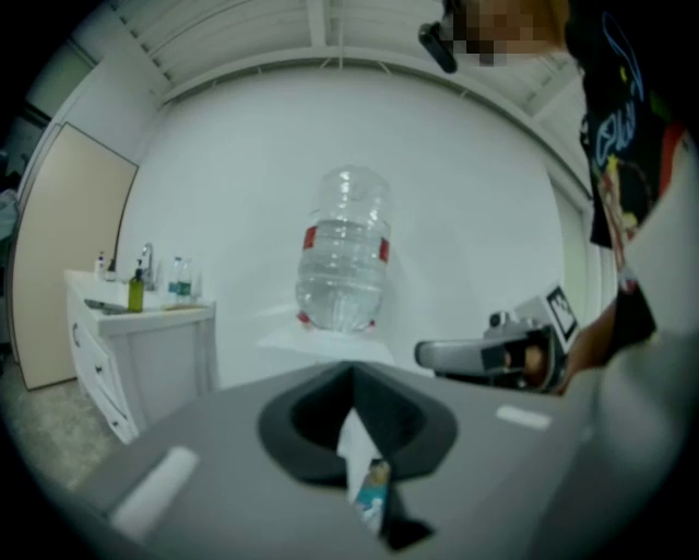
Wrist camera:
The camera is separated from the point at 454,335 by 63.8 cm.
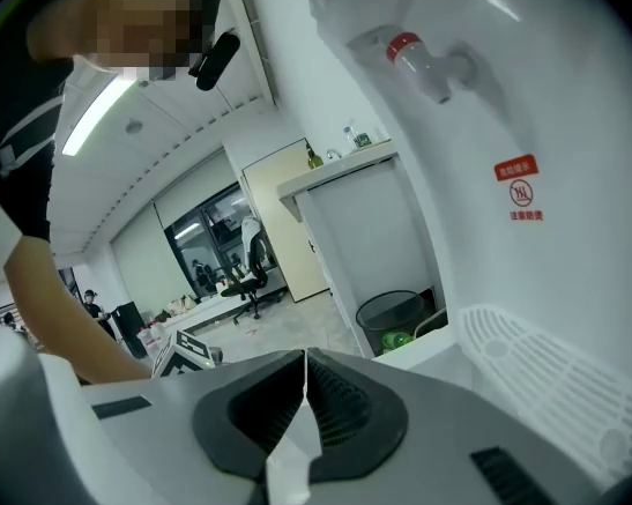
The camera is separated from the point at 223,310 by 243.2 cm.
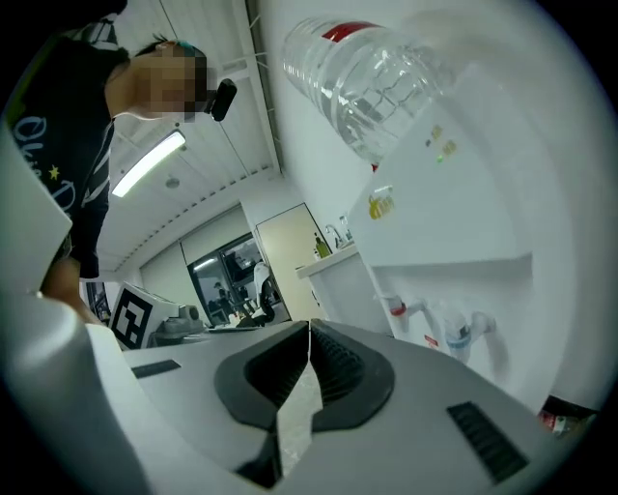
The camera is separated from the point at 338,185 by 99.1 cm.
